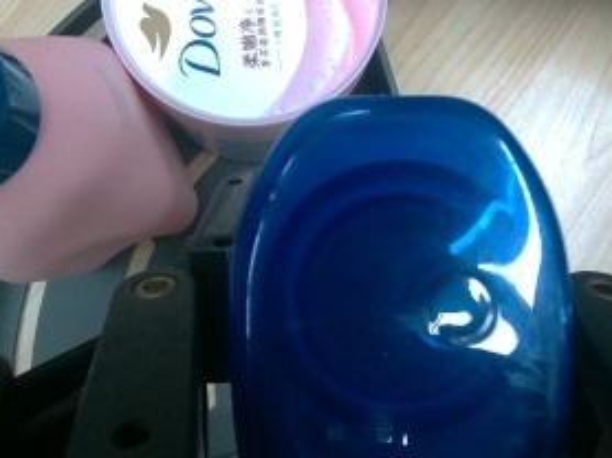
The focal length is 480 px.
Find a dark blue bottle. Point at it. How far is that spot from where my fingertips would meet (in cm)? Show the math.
Where the fingertips would meet: pixel (351, 221), depth ≈ 11.2 cm
Dark blue bottle: pixel (399, 315), depth ≈ 6.7 cm
Forward = object depth - fingertip depth = 6.7 - 11.2 = -4.5 cm
Right of the fingertips ≈ 0.3 cm
Down from the fingertips ≈ 1.1 cm
Straight-line distance = √(forward² + right² + down²) = √((-4.5)² + 0.3² + 1.1²) = 4.6 cm
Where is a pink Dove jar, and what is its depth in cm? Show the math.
Position in the image: (245, 9)
Edges: (113, 46), (375, 46)
Apparent size = 375 - 113 = 262 px
Physical size ≈ 8.6 cm
Distance = focal length · physical size / apparent size = 480 · 8.6 / 262 = 15.8 cm
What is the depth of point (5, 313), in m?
0.208
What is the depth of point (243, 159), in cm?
21.5
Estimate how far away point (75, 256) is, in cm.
14.6
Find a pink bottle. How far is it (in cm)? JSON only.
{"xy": [20, 137], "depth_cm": 10.5}
